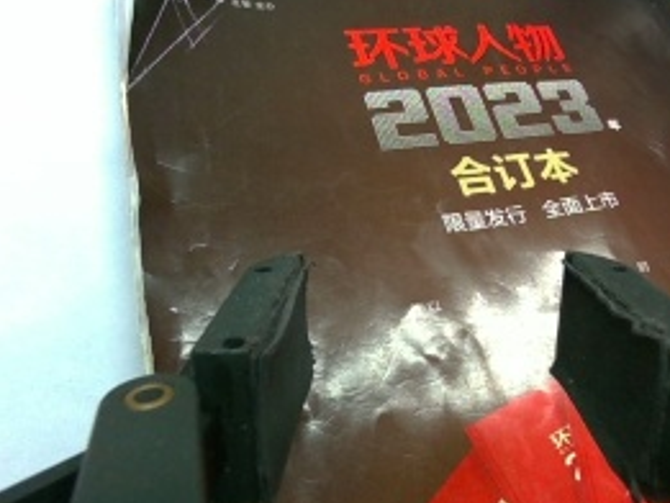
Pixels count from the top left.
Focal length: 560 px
Is there a flat magazine in view?
yes

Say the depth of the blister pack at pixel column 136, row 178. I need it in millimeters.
blister pack not found

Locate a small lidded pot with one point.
not in frame

